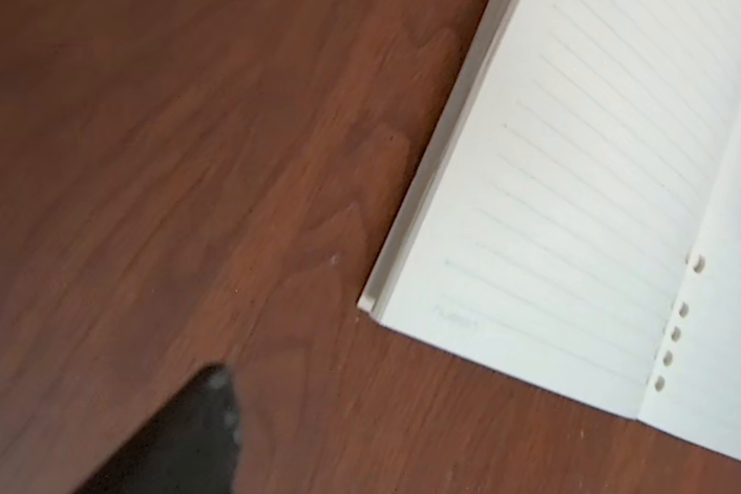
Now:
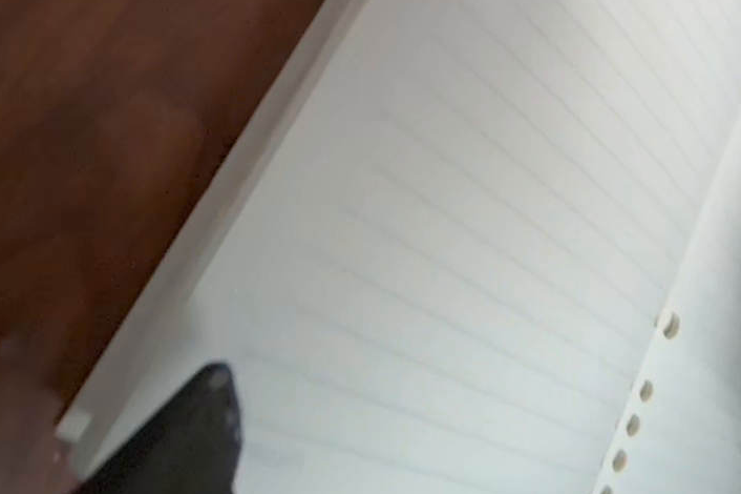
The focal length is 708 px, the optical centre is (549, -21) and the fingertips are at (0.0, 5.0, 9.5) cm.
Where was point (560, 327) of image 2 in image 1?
[621, 258]
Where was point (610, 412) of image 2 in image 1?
[658, 321]
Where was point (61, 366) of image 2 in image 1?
[356, 272]
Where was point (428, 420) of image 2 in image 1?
[546, 311]
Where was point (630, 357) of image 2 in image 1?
[669, 283]
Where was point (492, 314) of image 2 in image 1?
[580, 249]
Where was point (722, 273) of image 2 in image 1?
[736, 225]
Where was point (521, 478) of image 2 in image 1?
[606, 357]
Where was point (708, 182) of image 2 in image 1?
[720, 159]
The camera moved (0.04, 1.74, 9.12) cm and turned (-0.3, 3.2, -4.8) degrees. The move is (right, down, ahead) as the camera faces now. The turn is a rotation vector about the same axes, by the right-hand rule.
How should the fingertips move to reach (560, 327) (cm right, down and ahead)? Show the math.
In image 1: (621, 258)
Lens distortion: small
Without the rotation = (621, 258) rotated by (0.3, -3.2, 4.8) degrees = (558, 256)
Shift in y = 256 - 327 = -71 px
Pixels from centre = 256 - (-21) = 277 px
Depth = (focal length × move down - pixels from centre × move ahead) / shift = (708 × 1.74 - 277 × 9.12) / (-71) = (1231.92 - 2526.24) / (-71) = -1294.32 / (-71) = 18.2 cm
Right of the camera ≈ 0.3 cm
Down from the camera ≈ 8.4 cm
From the fingertips = (right, down, depth) - fingertips = (0.3, 8.4, 18.2) - (0.0, 5.0, 9.5) = (0.3, 3.4, 8.7) cm
Between the fingers? no
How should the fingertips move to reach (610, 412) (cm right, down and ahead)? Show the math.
In image 1: (658, 321)
Lens distortion: small
Without the rotation = (658, 321) rotated by (0.3, -3.2, 4.8) degrees = (589, 321)
Shift in y = 321 - 412 = -91 px
Pixels from centre = 321 - (-21) = 342 px
Depth = (focal length × move down - pixels from centre × move ahead) / shift = (708 × 1.74 - 342 × 9.12) / (-91) = (1231.92 - 3119.04) / (-91) = -1887.12 / (-91) = 20.7 cm
Right of the camera ≈ 1.8 cm
Down from the camera ≈ 11.8 cm
From the fingertips = (right, down, depth) - fingertips = (1.8, 11.8, 20.7) - (0.0, 5.0, 9.5) = (1.8, 6.8, 11.2) cm
Between the fingers? no
